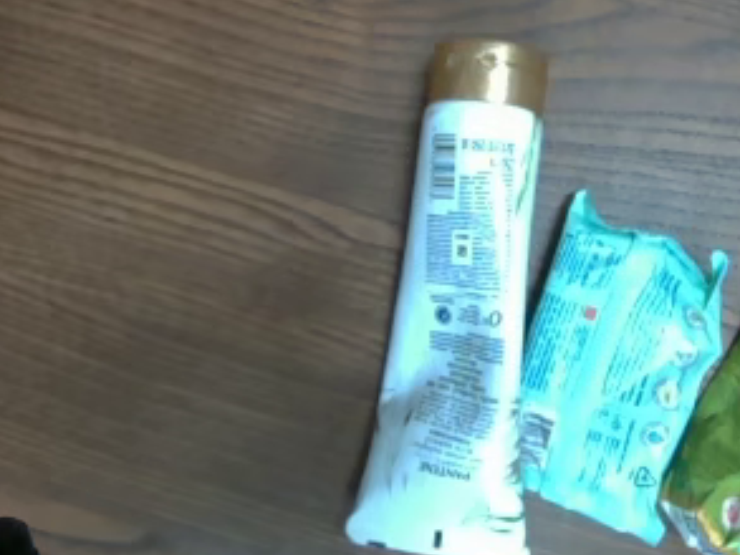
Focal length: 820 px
In camera coordinates, the spot at pixel 301,233 has a depth of 37.0 cm.
The scene depth at the spot at pixel 200,298 is 37.5 cm.
The distance between the camera and the spot at pixel 468,71 comes out to 32.0 cm.
The camera sees the spot at pixel 652,548 at a depth of 35.6 cm.
